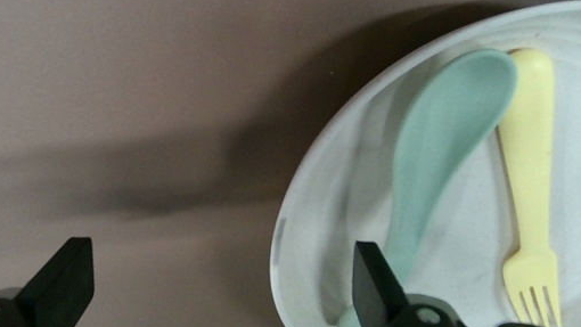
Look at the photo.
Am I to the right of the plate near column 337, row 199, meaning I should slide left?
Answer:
No
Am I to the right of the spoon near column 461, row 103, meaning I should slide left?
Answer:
No
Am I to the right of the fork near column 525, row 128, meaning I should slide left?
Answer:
No
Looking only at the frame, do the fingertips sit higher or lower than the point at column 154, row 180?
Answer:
Lower
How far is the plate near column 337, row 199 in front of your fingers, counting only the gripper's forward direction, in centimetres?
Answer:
Around 2.8 cm
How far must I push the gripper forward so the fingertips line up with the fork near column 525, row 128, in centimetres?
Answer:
Around 1.8 cm
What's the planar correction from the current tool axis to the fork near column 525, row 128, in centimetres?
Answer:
Right by 12.1 cm, up by 4.9 cm
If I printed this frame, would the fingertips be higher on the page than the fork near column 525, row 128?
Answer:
No
